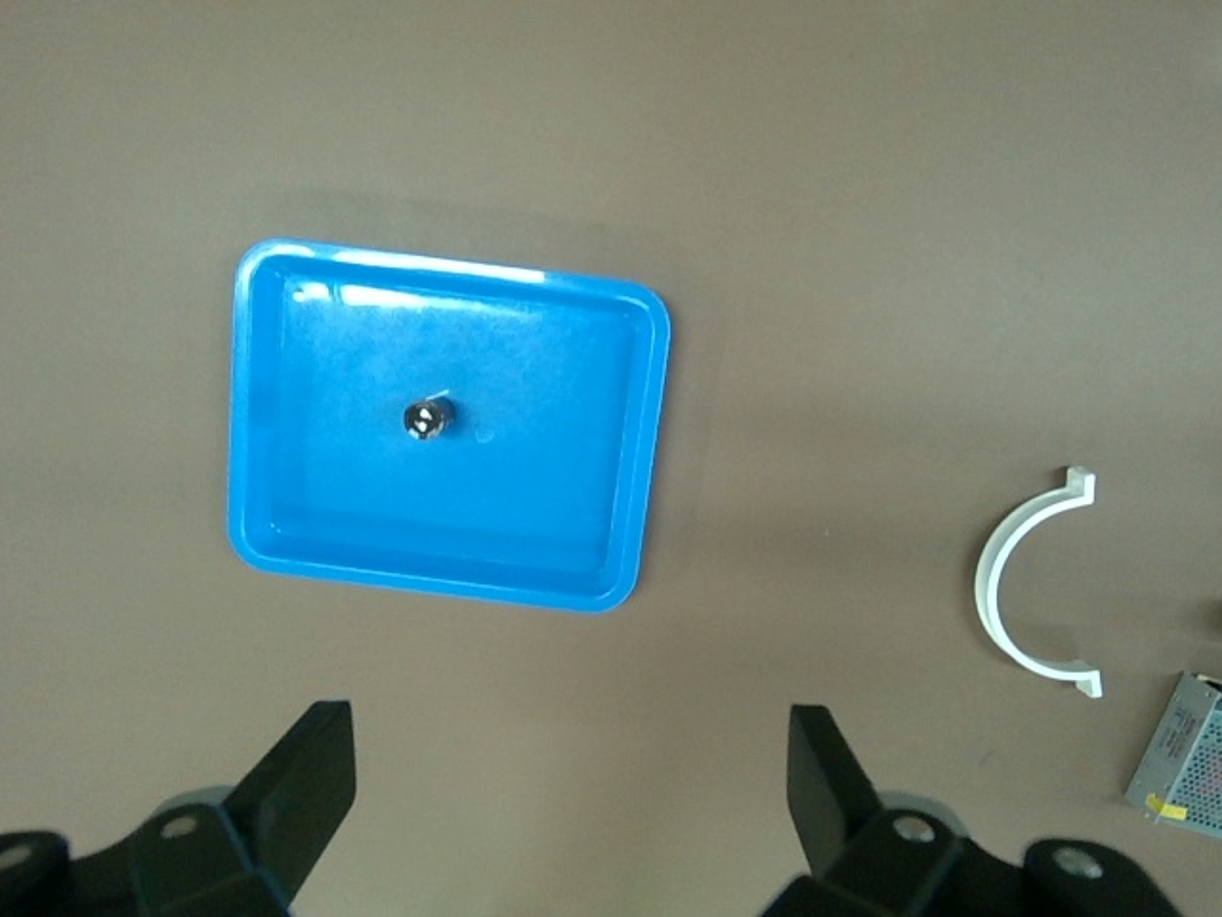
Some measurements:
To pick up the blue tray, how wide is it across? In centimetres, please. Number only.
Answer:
33.4
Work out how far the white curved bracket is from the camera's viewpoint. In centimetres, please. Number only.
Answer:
59.4
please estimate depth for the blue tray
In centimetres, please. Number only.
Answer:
61.6
